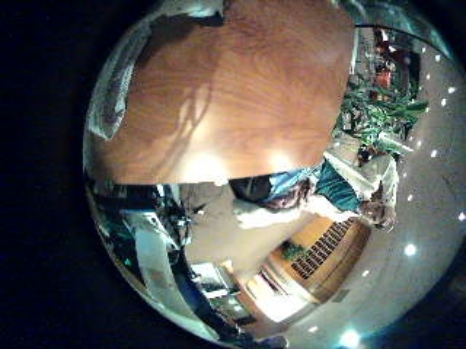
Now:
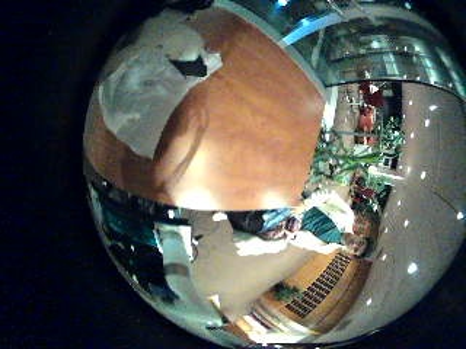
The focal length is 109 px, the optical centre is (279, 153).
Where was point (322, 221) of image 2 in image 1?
[339, 186]
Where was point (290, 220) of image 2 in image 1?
[304, 185]
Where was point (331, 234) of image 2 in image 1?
[347, 202]
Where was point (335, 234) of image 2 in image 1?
[352, 203]
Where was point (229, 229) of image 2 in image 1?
[235, 192]
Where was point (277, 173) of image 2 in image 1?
[294, 104]
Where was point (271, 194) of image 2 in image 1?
[283, 145]
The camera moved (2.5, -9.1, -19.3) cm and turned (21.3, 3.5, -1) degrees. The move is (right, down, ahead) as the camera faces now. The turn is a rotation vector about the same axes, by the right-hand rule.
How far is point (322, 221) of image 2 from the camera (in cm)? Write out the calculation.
Match in image 1: (339, 186)
Lens distortion: too large to triangulate
Depth by eye ≈ 76.8 cm
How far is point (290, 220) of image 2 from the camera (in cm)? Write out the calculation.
Match in image 1: (304, 185)
Lens distortion: too large to triangulate
Depth by eye ≈ 70.1 cm
